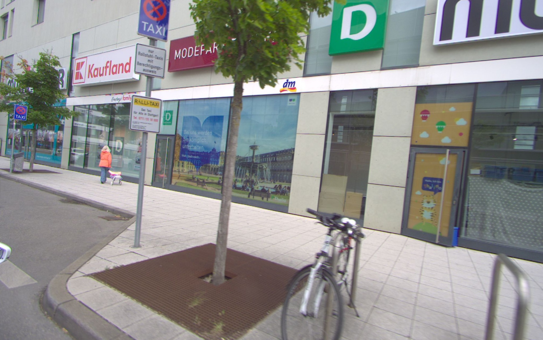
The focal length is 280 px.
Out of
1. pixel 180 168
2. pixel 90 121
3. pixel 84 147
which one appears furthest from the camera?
pixel 84 147

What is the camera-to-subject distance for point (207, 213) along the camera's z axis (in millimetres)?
7783

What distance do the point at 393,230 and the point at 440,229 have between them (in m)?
1.10

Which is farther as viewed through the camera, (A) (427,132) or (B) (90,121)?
(B) (90,121)

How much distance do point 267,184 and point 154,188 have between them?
18.4 feet

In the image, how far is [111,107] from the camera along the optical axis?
14642mm

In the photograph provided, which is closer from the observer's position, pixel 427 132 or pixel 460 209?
pixel 460 209

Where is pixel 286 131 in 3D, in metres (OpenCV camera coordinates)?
(0.44, -1.43, 8.94)

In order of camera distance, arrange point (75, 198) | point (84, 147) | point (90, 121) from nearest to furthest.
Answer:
point (75, 198)
point (90, 121)
point (84, 147)

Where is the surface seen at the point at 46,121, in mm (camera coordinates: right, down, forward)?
(-11133, -2644, 13717)

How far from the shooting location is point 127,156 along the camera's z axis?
613 inches

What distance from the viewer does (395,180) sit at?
716 cm

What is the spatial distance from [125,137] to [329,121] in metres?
14.0

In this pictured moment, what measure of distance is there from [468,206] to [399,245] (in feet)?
6.69

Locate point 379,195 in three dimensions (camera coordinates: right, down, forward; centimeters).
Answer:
(281, 46, 735)

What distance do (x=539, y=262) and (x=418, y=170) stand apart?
2872 mm

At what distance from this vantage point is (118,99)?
14005 mm

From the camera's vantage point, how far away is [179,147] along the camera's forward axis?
456 inches

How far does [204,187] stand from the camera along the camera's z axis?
10.7 metres

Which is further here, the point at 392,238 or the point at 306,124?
the point at 306,124

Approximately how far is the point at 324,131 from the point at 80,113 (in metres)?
13.8

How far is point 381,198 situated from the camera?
731 centimetres

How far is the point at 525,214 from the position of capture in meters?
6.27
